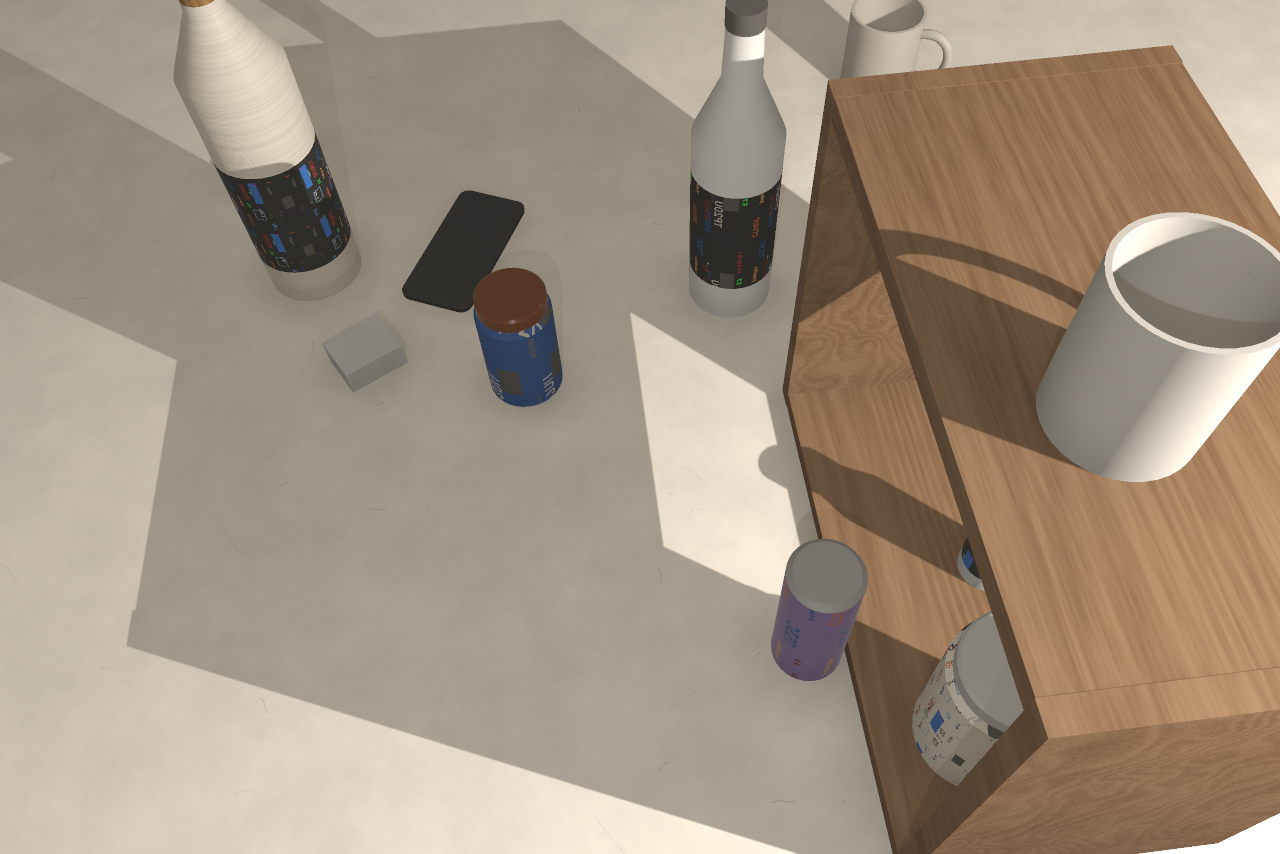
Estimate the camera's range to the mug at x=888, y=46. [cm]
104.9 cm, roughly.

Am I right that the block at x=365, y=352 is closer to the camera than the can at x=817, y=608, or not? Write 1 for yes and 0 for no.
0

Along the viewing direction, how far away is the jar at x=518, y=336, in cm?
Roughly 82.2 cm from the viewpoint.

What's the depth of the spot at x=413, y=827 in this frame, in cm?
Roughly 71.5 cm.

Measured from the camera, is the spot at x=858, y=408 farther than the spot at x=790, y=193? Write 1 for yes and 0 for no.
0

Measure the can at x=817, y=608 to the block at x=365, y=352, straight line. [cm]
Close to 47.6 cm.

